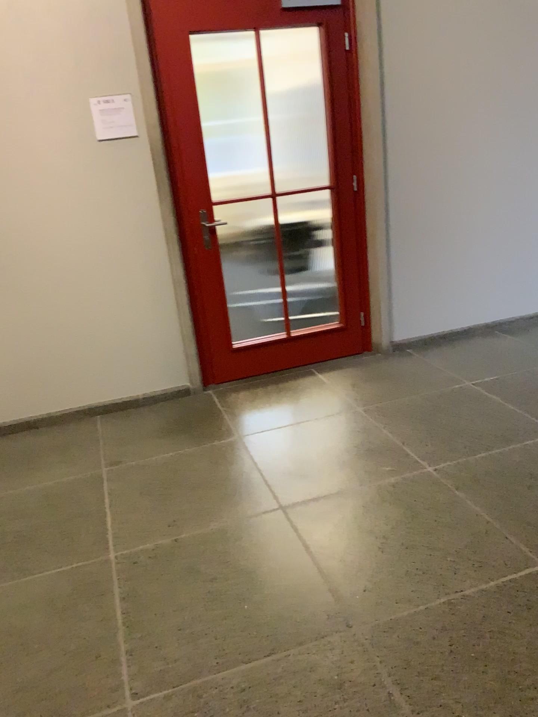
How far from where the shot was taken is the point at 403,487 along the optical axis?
246 centimetres

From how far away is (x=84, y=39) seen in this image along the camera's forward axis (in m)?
2.97

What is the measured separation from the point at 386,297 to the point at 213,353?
1.20 metres

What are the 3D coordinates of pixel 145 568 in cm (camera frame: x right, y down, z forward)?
(-43, 78, 212)

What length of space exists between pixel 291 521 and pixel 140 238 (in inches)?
71.9

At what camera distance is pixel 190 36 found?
10.3 feet

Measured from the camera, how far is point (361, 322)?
3.95 metres

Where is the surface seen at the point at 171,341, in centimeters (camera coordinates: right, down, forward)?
(-58, -5, 356)

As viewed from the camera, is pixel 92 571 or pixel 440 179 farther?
pixel 440 179

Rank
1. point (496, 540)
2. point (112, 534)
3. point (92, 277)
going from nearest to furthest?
point (496, 540), point (112, 534), point (92, 277)

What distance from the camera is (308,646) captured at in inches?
68.0

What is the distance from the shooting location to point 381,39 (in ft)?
11.2

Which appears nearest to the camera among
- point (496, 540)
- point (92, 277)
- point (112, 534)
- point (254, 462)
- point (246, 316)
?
point (496, 540)

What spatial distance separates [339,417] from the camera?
3.13 m

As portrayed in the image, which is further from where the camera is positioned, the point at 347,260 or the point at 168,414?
the point at 347,260

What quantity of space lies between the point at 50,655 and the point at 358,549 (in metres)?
1.05

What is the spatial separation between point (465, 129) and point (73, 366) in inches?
110

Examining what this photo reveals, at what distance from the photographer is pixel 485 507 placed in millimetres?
2270

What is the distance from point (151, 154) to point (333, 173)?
110cm

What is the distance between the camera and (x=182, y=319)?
3.51 meters

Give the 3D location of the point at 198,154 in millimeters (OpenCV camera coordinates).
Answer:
(-385, -1101, 3336)

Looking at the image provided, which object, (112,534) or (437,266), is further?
(437,266)

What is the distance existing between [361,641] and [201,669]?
1.53 feet
